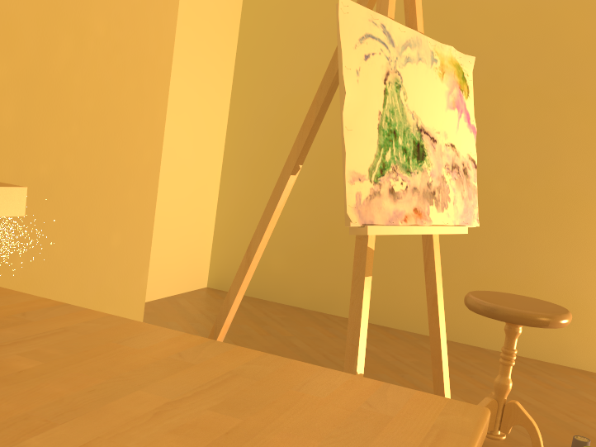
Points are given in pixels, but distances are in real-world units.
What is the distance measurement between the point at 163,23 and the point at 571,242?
3166 mm

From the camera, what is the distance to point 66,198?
1158mm

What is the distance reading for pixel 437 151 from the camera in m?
2.83

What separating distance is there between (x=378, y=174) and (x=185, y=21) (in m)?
2.03

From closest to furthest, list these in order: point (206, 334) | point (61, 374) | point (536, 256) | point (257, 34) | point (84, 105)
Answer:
point (61, 374)
point (84, 105)
point (206, 334)
point (536, 256)
point (257, 34)

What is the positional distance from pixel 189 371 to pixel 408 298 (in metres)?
3.70

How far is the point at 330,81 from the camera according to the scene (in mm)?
2884

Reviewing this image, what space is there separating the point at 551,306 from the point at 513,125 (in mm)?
1777

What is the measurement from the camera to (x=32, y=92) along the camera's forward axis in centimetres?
105

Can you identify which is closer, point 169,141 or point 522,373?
point 522,373

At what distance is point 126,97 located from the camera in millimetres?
1265

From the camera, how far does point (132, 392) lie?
0.61 m

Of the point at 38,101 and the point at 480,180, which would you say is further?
the point at 480,180

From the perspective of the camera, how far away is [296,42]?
176 inches

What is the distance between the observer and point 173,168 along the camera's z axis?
4.15m

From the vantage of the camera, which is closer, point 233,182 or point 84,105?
point 84,105

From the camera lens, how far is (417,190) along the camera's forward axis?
8.78 ft

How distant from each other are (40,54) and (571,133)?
135 inches

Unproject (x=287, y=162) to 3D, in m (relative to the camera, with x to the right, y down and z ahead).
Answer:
(-0.04, -0.25, 3.00)

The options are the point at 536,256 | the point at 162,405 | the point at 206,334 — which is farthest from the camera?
the point at 536,256

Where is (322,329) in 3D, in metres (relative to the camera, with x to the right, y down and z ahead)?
(0.14, 0.59, 4.05)

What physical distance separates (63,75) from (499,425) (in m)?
1.95

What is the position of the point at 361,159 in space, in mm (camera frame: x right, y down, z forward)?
(206, -204, 2367)
